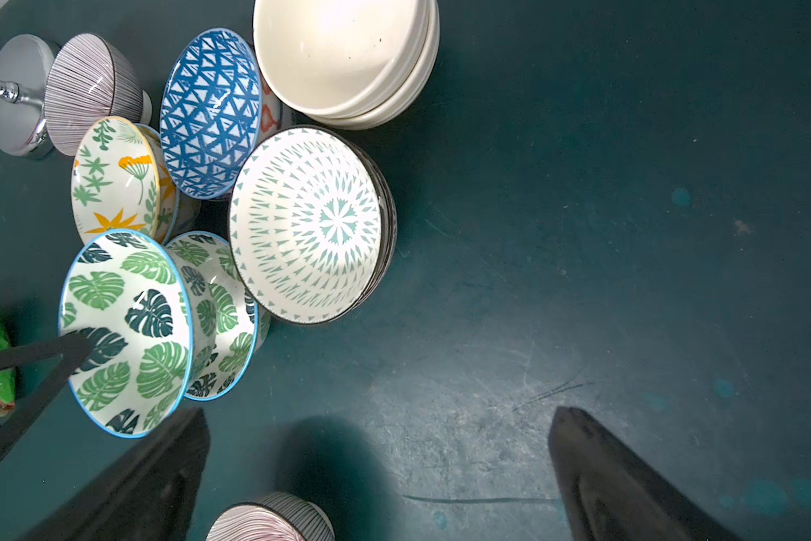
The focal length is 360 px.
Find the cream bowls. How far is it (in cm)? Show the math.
Pixel: (346, 14)
Endpoints: (253, 18), (438, 18)
Size in pixels = 438 − 253 = 185 px
Physical size ≈ 12.2 cm
Distance = focal length × physical size / size in pixels = 360 × 12.2 / 185 = 23.7 cm
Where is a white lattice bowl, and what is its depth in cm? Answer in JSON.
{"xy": [306, 224], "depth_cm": 28.6}
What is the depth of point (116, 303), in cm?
26.4
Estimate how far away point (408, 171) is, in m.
0.282
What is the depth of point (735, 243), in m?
0.207
